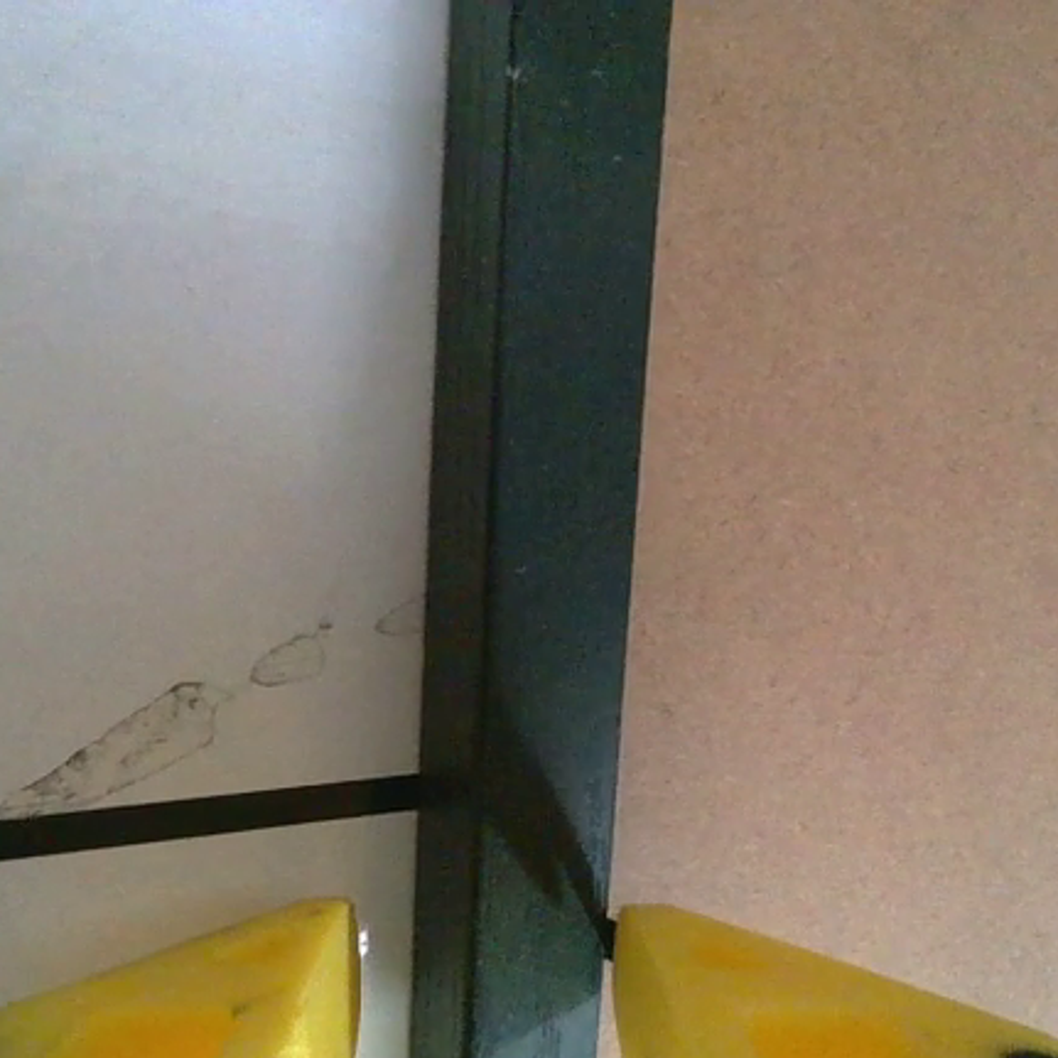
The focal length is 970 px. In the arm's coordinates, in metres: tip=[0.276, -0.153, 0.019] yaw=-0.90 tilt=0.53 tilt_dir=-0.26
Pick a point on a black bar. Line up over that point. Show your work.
Black bar: pixel (558, 84)
Spot straight below the gripper: (488, 948)
Gap right in the image ≈ 0.003 m
Gap up in the image ≈ 0.077 m
Image right, in the arm's axes = (cos(yaw), sin(yaw)) = (cos(-0.90), sin(-0.90)) = (0.622, -0.783)
Image up, in the arm's axes = (-sin(yaw), cos(yaw)) = (0.783, 0.622)
Move = gap right × image right + gap up × image up = 0.003 × (0.622, -0.783) + 0.077 × (0.783, 0.622) = (0.062, 0.046) m
Target = tip + move = (0.276, -0.153) + (0.062, 0.046) = (0.338, -0.107) m
Distance to move = √(0.062² + 0.046²) = 0.077 m
Lined up to begin with (within 0.02 m)? 0.077 ≥ 0.02, so no
